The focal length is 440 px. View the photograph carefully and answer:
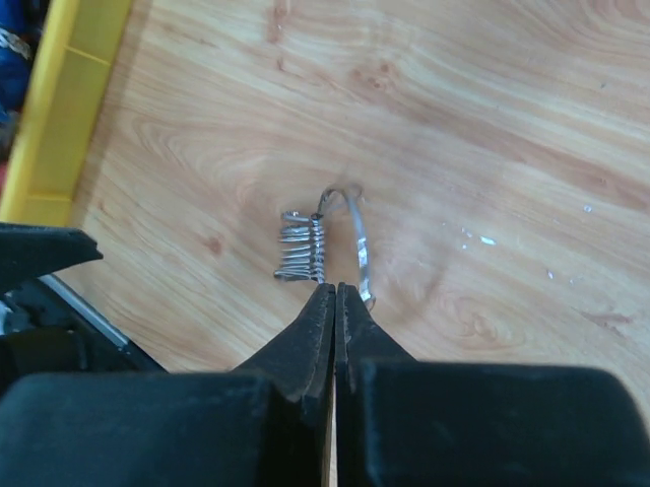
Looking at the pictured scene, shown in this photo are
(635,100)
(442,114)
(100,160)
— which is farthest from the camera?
(100,160)

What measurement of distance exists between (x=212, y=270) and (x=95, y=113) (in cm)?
18.3

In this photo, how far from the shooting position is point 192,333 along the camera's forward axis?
34.8 centimetres

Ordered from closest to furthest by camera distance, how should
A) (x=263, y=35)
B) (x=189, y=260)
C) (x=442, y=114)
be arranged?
(x=442, y=114) → (x=263, y=35) → (x=189, y=260)

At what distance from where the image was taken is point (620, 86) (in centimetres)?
22.0

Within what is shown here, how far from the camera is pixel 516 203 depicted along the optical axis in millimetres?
243

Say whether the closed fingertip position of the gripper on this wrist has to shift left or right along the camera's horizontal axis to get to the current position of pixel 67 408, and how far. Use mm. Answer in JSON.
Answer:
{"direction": "left", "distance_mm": 17}

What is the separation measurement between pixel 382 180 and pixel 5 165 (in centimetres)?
30.5

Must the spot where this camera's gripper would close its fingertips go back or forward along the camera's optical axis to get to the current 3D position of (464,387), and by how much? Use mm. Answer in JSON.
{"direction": "back", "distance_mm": 116}

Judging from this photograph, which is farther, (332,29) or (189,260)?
(189,260)

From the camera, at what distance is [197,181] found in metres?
0.343

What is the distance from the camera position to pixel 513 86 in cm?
24.3

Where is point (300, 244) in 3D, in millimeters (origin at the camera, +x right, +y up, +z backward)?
(-17, 0, -303)

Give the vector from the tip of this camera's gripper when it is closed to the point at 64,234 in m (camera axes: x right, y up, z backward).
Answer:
(-0.103, 0.021, -0.027)

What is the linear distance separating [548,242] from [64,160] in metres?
0.381

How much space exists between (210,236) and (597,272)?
10.19 inches

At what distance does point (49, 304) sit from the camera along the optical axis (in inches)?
16.05

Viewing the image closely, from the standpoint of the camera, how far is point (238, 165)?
0.326 metres

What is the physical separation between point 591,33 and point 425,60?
0.292 feet

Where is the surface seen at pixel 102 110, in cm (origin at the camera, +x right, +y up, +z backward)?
(-19.7, 11.8, -38.7)

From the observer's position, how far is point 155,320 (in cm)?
36.5

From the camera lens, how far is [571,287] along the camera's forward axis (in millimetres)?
232

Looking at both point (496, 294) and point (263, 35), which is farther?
point (263, 35)

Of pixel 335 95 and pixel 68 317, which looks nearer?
pixel 335 95

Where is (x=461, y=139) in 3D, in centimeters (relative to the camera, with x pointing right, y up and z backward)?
(8.1, 6.2, -25.6)

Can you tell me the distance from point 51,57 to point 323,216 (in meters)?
0.234

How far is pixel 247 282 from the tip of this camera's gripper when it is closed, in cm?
18.4
